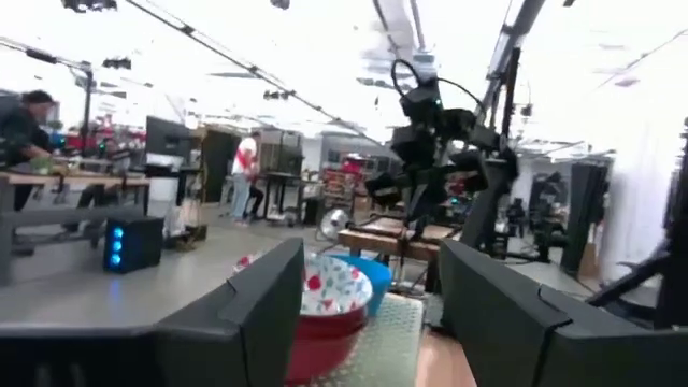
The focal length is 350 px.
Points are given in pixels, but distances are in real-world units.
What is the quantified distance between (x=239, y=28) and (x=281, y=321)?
5058 mm

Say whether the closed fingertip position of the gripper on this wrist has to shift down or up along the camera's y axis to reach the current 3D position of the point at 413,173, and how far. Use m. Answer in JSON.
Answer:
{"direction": "up", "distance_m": 0.054}

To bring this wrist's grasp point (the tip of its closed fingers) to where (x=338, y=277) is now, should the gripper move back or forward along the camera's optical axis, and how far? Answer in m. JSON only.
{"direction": "forward", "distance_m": 0.230}

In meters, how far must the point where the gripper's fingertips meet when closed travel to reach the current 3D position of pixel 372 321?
0.341

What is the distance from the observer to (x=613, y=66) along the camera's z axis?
13.059 ft

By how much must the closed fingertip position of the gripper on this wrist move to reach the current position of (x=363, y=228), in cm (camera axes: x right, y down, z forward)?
(9.1, 16.6, 191.6)

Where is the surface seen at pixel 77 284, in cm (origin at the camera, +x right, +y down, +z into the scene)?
(-235.0, 77.0, 301.7)

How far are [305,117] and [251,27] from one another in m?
1.579

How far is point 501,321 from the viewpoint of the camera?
0.241ft

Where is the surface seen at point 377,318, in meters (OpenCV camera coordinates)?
(0.039, 0.153, 0.436)

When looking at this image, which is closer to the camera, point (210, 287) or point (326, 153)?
point (210, 287)

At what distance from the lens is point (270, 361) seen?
72 millimetres

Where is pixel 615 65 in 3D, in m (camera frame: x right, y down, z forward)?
(3.086, -1.508, 3.951)

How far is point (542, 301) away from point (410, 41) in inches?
178.25

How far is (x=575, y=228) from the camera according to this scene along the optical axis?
126.40 inches

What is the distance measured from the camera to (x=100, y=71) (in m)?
4.792

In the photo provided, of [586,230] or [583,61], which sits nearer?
[586,230]

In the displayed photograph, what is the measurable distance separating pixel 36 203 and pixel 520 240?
4.069 meters

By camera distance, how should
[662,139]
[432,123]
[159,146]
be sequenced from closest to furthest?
[432,123], [662,139], [159,146]

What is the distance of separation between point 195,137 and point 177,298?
2621mm

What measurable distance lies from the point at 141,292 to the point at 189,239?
1.851 meters

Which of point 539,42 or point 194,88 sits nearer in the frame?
point 539,42

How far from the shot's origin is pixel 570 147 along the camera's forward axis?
446.3 centimetres

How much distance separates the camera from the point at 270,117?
5632 mm

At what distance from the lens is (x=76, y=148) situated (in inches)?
154.67

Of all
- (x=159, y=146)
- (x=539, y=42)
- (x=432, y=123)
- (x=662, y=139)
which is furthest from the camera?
(x=159, y=146)

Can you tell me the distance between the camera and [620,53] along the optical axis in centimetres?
375.0
